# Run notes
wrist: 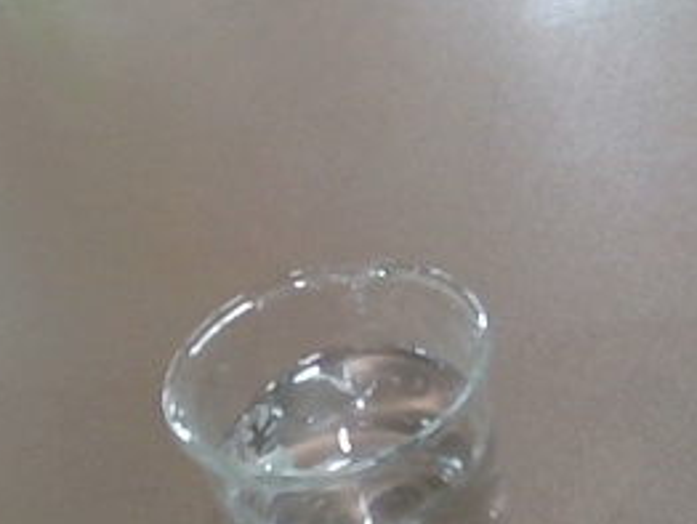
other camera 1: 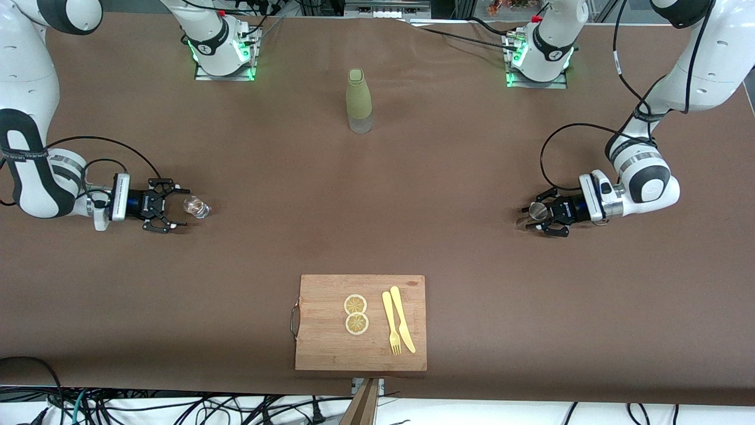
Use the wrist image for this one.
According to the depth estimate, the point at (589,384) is 219 millimetres from the camera.
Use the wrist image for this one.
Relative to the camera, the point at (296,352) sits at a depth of 190 millimetres.
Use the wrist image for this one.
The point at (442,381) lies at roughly 184 millimetres from the camera.
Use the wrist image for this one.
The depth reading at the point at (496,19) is 395 millimetres.
